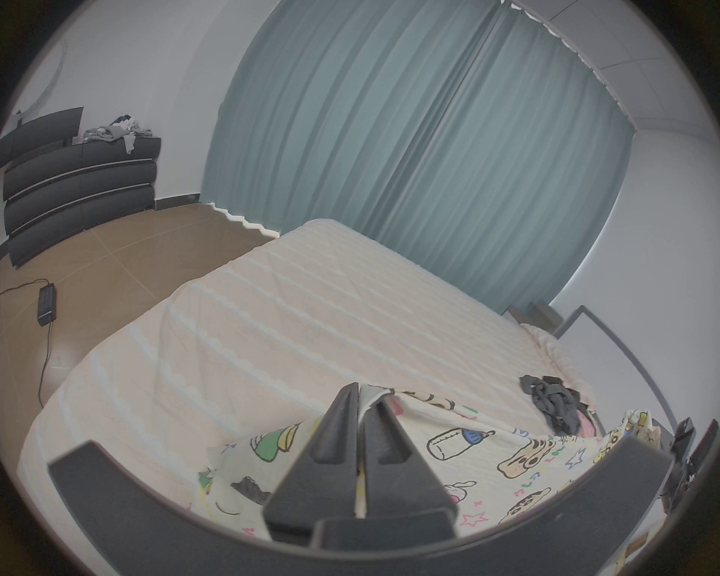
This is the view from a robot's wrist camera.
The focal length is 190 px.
how far away is the spot at (493, 258) from the camera in this shot
Use a full sentence. -> From the lens, the spot at (493, 258) is about 127.8cm away.
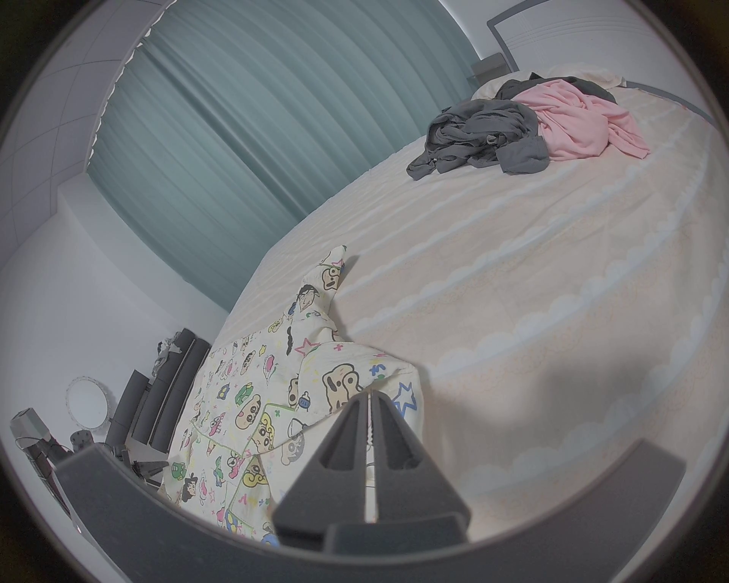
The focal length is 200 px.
how far away is the spot at (263, 161) from the camera in this shot
Use a full sentence. -> From the lens, the spot at (263, 161) is about 114.3cm away.
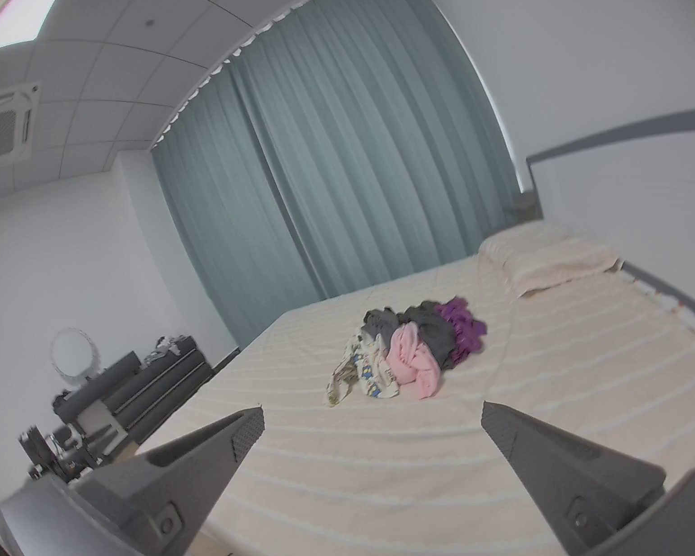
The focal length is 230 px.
how far away is the spot at (403, 203) from the camera in this shot
Use a full sentence. -> From the lens, the spot at (403, 203) is about 162.7cm away.
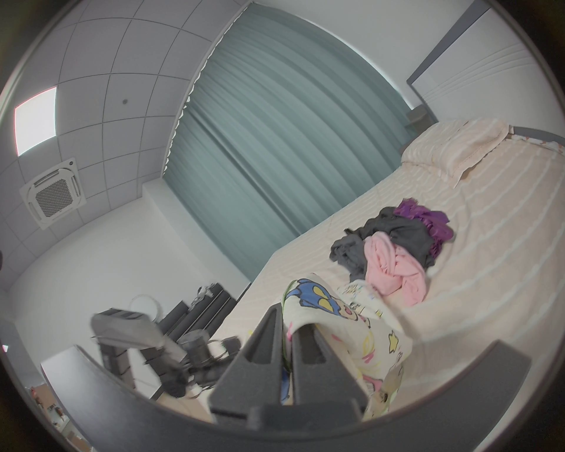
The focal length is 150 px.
how far away is the spot at (235, 269) from the camera in this shot
Use a full sentence. -> From the lens, the spot at (235, 269) is about 279.5cm away.
